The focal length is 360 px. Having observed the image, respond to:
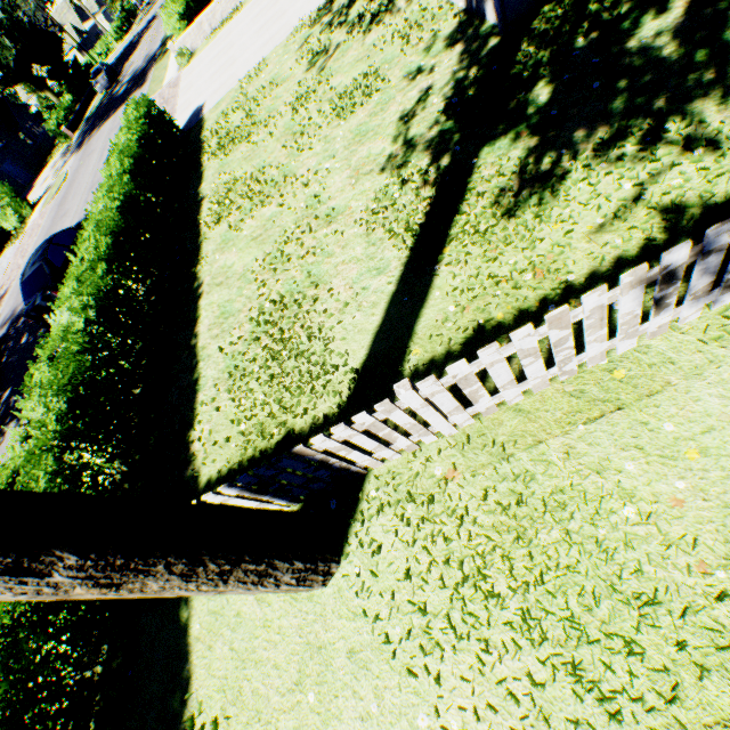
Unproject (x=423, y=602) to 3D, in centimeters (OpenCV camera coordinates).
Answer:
(56, 225, 345)

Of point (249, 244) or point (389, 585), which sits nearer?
point (389, 585)

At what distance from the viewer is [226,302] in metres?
7.72

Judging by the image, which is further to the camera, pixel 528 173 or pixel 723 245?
pixel 528 173

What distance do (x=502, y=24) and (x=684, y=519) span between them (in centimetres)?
827

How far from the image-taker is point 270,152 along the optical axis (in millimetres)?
9867

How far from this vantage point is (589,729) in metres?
2.63

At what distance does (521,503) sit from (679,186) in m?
3.75

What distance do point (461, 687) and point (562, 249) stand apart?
455 cm

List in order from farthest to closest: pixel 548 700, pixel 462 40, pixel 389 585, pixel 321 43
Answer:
1. pixel 321 43
2. pixel 462 40
3. pixel 389 585
4. pixel 548 700

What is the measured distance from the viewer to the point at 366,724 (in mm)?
3322

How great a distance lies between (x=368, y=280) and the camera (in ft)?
19.0

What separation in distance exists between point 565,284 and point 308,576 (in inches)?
166

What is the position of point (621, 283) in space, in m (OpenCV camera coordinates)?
(1.84, -0.58, 2.62)

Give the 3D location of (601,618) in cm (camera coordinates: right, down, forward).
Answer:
(184, 197, 284)

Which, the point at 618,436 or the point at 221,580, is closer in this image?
the point at 221,580

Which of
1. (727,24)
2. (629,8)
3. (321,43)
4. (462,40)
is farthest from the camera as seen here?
(321,43)

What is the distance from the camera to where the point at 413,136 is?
682 cm

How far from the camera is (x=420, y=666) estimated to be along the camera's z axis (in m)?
3.30

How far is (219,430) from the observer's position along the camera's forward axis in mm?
6090

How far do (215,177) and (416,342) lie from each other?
9.95 metres

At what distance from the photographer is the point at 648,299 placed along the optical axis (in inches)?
143

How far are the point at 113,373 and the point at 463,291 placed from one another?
256 inches
